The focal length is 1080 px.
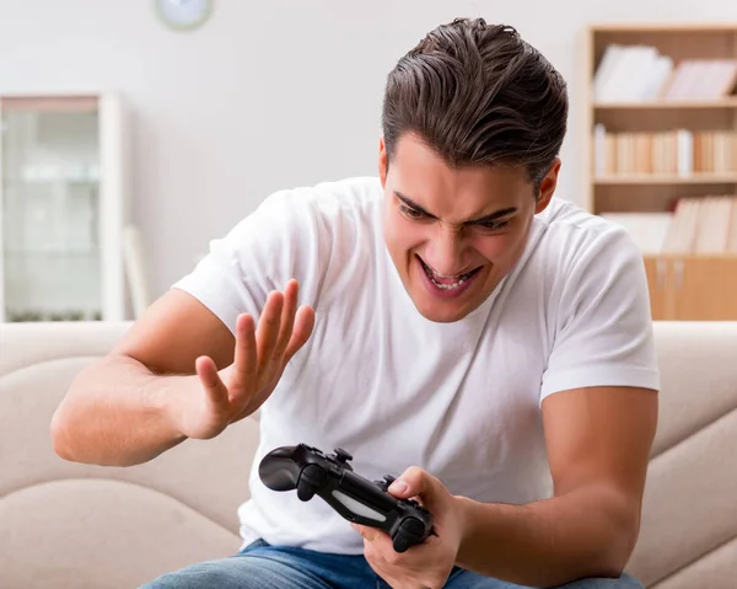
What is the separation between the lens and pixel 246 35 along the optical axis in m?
5.26

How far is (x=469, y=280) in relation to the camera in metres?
1.30

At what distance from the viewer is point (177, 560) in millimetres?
1668

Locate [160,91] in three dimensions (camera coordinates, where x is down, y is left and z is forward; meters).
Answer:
(-0.99, 1.01, 5.27)

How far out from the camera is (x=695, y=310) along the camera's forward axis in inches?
192

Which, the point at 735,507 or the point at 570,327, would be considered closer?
the point at 570,327

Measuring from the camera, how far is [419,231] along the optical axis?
1268 millimetres

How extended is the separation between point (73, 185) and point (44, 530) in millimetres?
3615

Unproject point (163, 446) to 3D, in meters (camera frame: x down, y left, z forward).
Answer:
(0.17, 0.22, 1.18)

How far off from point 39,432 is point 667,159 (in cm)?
389

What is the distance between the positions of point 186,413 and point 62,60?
4.59 meters

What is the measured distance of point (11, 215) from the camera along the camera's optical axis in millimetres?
5102

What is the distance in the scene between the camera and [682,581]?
1633mm

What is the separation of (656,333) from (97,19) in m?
4.22

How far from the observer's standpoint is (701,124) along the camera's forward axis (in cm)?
524

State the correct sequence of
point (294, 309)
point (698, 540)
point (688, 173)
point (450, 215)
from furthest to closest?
point (688, 173) → point (698, 540) → point (450, 215) → point (294, 309)

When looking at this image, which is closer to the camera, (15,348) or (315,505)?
(315,505)

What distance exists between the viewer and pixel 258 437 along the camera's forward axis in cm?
170

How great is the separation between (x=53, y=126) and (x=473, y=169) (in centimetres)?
415

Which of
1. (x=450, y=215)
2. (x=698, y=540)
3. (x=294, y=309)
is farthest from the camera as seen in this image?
(x=698, y=540)

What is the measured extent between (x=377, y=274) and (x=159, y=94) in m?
4.10

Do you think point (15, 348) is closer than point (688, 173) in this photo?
Yes

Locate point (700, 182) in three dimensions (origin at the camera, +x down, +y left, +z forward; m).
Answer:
(-0.54, -1.60, 5.21)
